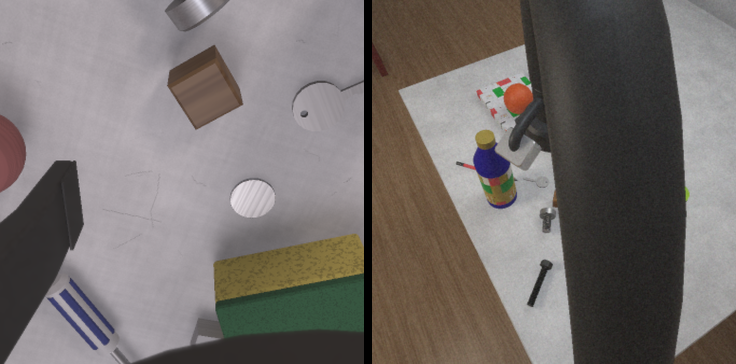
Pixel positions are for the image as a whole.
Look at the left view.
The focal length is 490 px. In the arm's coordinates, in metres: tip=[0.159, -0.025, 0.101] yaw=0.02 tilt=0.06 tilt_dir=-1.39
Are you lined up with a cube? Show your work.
Cube: at (205, 87)
Spot straight below the gripper: (223, 96)
Error right in the picture ≈ -0.009 m
Error up in the picture ≈ 0.004 m
Picture right, in the arm's axes = (cos(yaw), sin(yaw)) = (cos(0.02), sin(0.02)) = (1.000, 0.020)
Picture up, in the arm's axes = (-sin(yaw), cos(yaw)) = (-0.020, 1.000)
Move = error right × picture right + error up × picture up = -0.009 × (1.000, 0.020) + 0.004 × (-0.020, 1.000) = (-0.009, 0.004) m
New position = tip + move = (0.159, -0.025) + (-0.009, 0.004) = (0.150, -0.021) m
Distance to move = √((-0.009)² + 0.004²) = 0.010 m
Lined up (within 0.02 m)? 0.010 < 0.02, so yes
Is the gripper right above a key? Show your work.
Key: at (330, 100)
Spot straight below the gripper: (223, 96)
Error right in the picture ≈ 0.055 m
Error up in the picture ≈ -0.012 m
Picture right, in the arm's axes = (cos(yaw), sin(yaw)) = (cos(0.02), sin(0.02)) = (1.000, 0.020)
Picture up, in the arm's axes = (-sin(yaw), cos(yaw)) = (-0.020, 1.000)
Move = error right × picture right + error up × picture up = 0.055 × (1.000, 0.020) + (-0.012) × (-0.020, 1.000) = (0.055, -0.011) m
New position = tip + move = (0.159, -0.025) + (0.055, -0.011) = (0.214, -0.036) m
Distance to move = √(0.055² + (-0.011)²) = 0.056 m
Lined up (within 0.02 m)? 0.056 ≥ 0.02, so no
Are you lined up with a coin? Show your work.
Coin: at (252, 197)
Spot straight below the gripper: (223, 96)
Error right in the picture ≈ 0.018 m
Error up in the picture ≈ -0.069 m
Picture right, in the arm's axes = (cos(yaw), sin(yaw)) = (cos(0.02), sin(0.02)) = (1.000, 0.020)
Picture up, in the arm's axes = (-sin(yaw), cos(yaw)) = (-0.020, 1.000)
Move = error right × picture right + error up × picture up = 0.018 × (1.000, 0.020) + (-0.069) × (-0.020, 1.000) = (0.019, -0.069) m
New position = tip + move = (0.159, -0.025) + (0.019, -0.069) = (0.178, -0.094) m
Distance to move = √(0.019² + (-0.069)²) = 0.072 m
Lined up (within 0.02 m)? 0.072 ≥ 0.02, so no
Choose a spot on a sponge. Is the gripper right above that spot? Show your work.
Sponge: at (300, 289)
Spot straight below the gripper: (223, 96)
Error right in the picture ≈ 0.041 m
Error up in the picture ≈ -0.105 m
Picture right, in the arm's axes = (cos(yaw), sin(yaw)) = (cos(0.02), sin(0.02)) = (1.000, 0.020)
Picture up, in the arm's axes = (-sin(yaw), cos(yaw)) = (-0.020, 1.000)
Move = error right × picture right + error up × picture up = 0.041 × (1.000, 0.020) + (-0.105) × (-0.020, 1.000) = (0.043, -0.104) m
New position = tip + move = (0.159, -0.025) + (0.043, -0.104) = (0.202, -0.129) m
Distance to move = √(0.043² + (-0.104)²) = 0.113 m
Lined up (within 0.02 m)? 0.113 ≥ 0.02, so no
